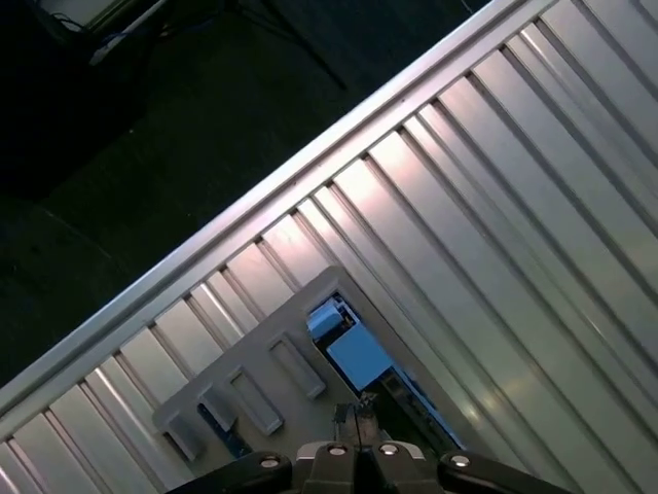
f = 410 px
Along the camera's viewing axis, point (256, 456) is 4.3 inches out.
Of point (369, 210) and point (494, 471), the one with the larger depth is point (369, 210).
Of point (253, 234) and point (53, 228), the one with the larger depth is point (53, 228).
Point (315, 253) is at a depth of 13.9 inches.
